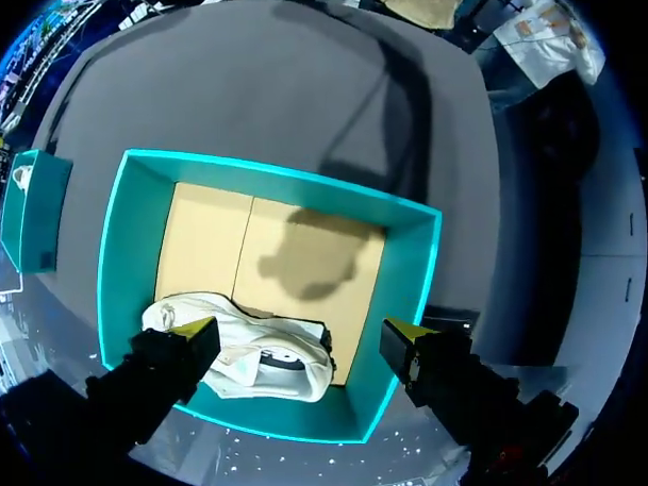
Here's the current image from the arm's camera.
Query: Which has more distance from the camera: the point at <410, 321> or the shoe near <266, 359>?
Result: The shoe near <266, 359>
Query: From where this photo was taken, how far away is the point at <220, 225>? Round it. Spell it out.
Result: Twelve inches
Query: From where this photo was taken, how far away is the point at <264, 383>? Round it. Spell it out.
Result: Ten inches
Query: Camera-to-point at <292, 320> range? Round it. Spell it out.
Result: Twelve inches
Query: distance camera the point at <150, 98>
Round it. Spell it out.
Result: Twelve inches
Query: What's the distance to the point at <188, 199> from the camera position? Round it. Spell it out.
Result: Twelve inches
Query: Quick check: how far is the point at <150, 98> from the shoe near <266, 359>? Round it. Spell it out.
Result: Twenty-two inches
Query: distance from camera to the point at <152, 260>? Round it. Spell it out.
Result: Eleven inches
